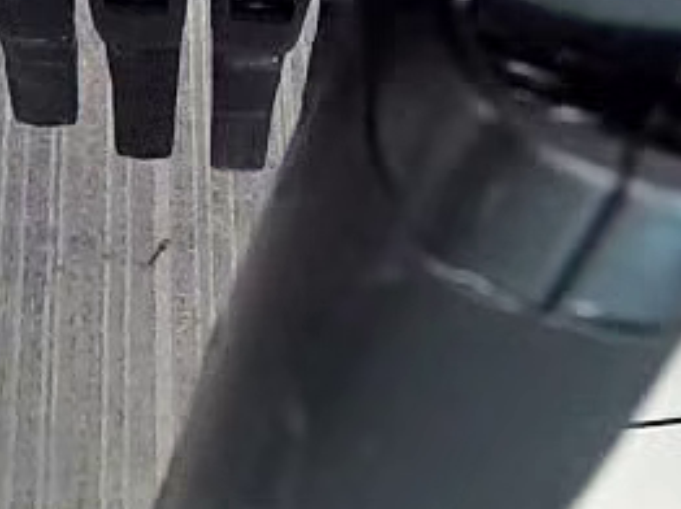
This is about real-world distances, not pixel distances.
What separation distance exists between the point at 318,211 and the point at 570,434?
0.084ft

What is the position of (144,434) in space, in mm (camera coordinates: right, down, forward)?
(-153, 138, 617)

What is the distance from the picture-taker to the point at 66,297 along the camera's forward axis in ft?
2.011

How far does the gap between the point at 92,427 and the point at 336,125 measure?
59.0cm

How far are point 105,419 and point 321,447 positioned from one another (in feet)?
1.896

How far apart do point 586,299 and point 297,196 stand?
24 mm

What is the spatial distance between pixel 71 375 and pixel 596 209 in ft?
1.976

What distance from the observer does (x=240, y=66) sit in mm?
122

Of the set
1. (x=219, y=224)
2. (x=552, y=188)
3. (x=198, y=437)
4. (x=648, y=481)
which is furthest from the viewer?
(x=219, y=224)

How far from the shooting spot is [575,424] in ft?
0.209

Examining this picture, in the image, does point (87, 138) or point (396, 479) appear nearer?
point (396, 479)

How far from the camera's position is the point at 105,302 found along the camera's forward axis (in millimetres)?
624

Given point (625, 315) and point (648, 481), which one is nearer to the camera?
point (625, 315)

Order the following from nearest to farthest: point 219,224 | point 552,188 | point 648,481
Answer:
point 552,188 → point 648,481 → point 219,224

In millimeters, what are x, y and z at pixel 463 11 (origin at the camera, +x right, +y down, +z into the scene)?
(9, -17, 55)

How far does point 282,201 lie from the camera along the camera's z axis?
6.8cm

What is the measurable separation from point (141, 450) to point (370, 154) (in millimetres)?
597

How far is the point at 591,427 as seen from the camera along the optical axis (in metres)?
0.065

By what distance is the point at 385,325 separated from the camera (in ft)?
0.195

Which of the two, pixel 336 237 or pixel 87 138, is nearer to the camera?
pixel 336 237

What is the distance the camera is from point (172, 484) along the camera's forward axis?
83 mm

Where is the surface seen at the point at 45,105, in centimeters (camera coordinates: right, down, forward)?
(-5.4, -2.7, 13.8)

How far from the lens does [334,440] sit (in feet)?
0.221
